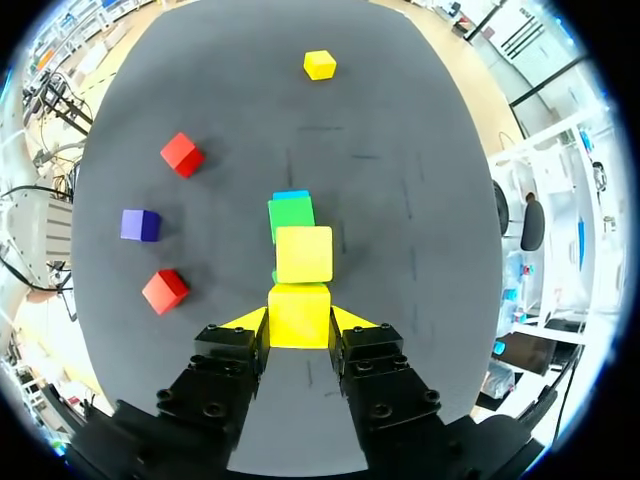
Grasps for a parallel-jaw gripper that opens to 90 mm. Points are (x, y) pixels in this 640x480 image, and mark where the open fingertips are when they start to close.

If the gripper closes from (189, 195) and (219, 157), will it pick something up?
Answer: No

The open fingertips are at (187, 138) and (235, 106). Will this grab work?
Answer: No

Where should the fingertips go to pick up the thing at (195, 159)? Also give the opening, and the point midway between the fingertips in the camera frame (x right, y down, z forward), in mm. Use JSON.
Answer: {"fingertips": [[170, 176], [201, 142]], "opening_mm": 49, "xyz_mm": [-126, -77, 186]}

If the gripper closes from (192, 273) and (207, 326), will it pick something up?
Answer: No

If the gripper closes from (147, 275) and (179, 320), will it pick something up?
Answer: Yes

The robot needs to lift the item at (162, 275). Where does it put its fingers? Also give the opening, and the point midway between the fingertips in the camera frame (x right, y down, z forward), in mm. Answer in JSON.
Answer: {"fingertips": [[163, 263], [180, 314]], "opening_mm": 54, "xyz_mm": [-134, 56, 173]}

